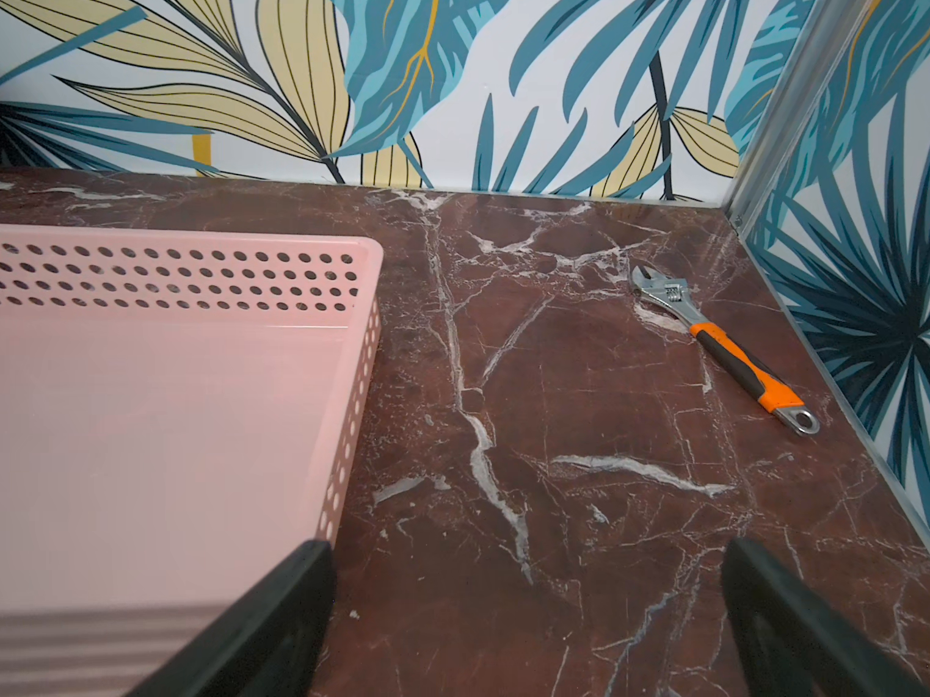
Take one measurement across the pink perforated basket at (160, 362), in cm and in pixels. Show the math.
Real size ≈ 21.8 cm
Opposite edges: (166, 231), (166, 608)
Size in pixels = 608 - 231 = 377 px
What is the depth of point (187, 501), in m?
0.253
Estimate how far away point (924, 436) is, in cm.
34.5
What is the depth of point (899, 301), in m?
0.367
